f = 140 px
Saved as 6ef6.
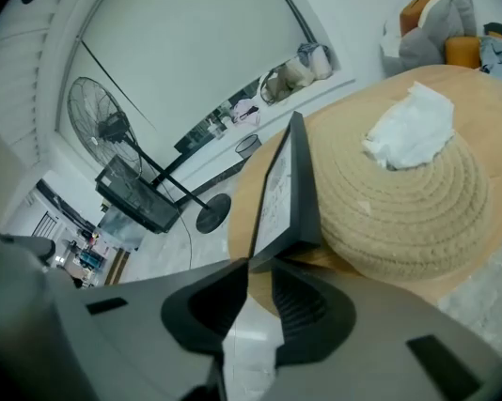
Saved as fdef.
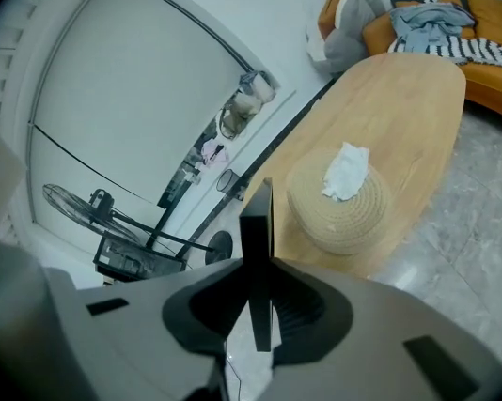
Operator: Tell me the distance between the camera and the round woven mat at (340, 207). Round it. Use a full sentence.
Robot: The distance between the camera and the round woven mat at (340, 207) comes out to 20 cm.
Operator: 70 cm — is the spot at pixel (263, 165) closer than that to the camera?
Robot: yep
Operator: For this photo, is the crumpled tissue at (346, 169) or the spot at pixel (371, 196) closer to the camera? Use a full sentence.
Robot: Comparing how far the crumpled tissue at (346, 169) and the spot at pixel (371, 196) are from the camera, the nearer is the spot at pixel (371, 196).
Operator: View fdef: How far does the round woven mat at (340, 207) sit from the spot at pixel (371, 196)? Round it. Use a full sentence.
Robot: A string stretched from the spot at pixel (371, 196) to the round woven mat at (340, 207) would measure 5 cm.
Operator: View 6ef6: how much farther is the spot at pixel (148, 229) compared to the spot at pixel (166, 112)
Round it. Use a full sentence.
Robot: The camera's distance to the spot at pixel (148, 229) is greater than its distance to the spot at pixel (166, 112) by 61 cm.
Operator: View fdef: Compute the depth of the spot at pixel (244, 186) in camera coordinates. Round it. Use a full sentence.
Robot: The z-distance from the camera to the spot at pixel (244, 186) is 141 cm.
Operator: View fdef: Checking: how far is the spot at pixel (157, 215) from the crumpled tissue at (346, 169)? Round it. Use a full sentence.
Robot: A straight line from the spot at pixel (157, 215) to the crumpled tissue at (346, 169) would be 191 cm long.
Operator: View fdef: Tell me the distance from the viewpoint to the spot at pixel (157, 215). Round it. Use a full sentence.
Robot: From the lens, the spot at pixel (157, 215) is about 158 cm away.
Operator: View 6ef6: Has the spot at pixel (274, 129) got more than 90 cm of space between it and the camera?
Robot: yep
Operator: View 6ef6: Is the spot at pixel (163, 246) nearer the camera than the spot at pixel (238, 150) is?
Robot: nope
